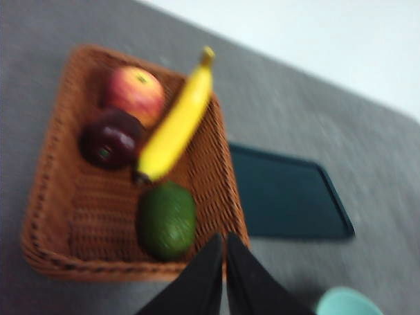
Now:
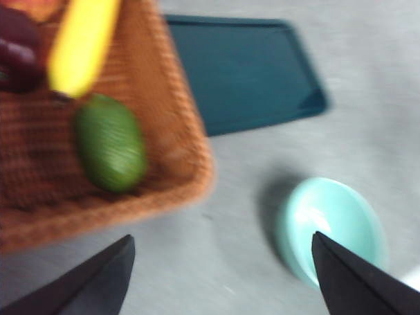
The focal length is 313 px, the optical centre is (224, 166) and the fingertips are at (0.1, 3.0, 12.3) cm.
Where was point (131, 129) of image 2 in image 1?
[190, 207]
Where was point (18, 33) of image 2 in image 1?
[130, 129]
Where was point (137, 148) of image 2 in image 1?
[191, 222]
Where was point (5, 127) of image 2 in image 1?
[91, 193]
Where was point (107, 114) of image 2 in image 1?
[175, 192]
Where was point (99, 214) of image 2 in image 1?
[141, 270]
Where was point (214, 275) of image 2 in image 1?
out of view
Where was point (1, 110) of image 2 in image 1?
[92, 180]
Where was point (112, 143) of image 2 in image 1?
[174, 214]
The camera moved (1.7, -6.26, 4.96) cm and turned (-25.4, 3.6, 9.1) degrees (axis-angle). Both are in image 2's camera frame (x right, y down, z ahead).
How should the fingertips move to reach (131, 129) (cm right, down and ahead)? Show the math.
Same point in image 1: (190, 207)
Lens distortion: small
Corrected for the turn = (190, 207) rotated by (25.4, -3.6, -9.1) degrees = (164, 72)
Disparity in y = 72 − 129 = -57 px
Pixels from centre = 72 − 166 = -94 px
Depth = (focal length × move down − pixels from centre × move ahead) ÷ disparity = (313 × (-6.26) − (-94) × 4.96) ÷ (-57) = (-1959.38 − (-466.24)) ÷ (-57) = -1493.14 ÷ (-57) = 26.2 cm
Right of the camera = (x − centre x) × depth ÷ focal length = (131 − 224) × 26.2 ÷ 313 = -7.8 cm
Down from the camera = (y − centre y) × depth ÷ focal length = (129 − 166) × 26.2 ÷ 313 = -3.1 cm
Offset = (right, down, depth) − fingertips = (-7.8, -3.1, 26.2) − (0.1, 3.0, 12.3) = (-7.9, -6.1, 13.9) cm
Between the fingers? no
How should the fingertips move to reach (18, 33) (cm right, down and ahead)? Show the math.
Same point in image 1: (130, 129)
Lens distortion: small
Corrected for the turn = (130, 129) rotated by (25.4, -3.6, -9.1) degrees = (73, -11)
Disparity in x = 73 − 18 = 55 px
Pixels from centre = 73 − 224 = -151 px
Depth = (focal length × move right − pixels from centre × move ahead) ÷ disparity = (313 × 1.7 − (-151) × 4.96) ÷ 55 = (532.1 − (-748.96)) ÷ 55 = 1281.06 ÷ 55 = 23.3 cm
Right of the camera = (x − centre x) × depth ÷ focal length = (18 − 224) × 23.3 ÷ 313 = -15.3 cm
Down from the camera = (y − centre y) × depth ÷ focal length = (33 − 166) × 23.3 ÷ 313 = -9.9 cm
Offset = (right, down, depth) − fingertips = (-15.3, -9.9, 23.3) − (0.1, 3.0, 12.3) = (-15.4, -12.9, 11.0) cm
Between the fingers? no
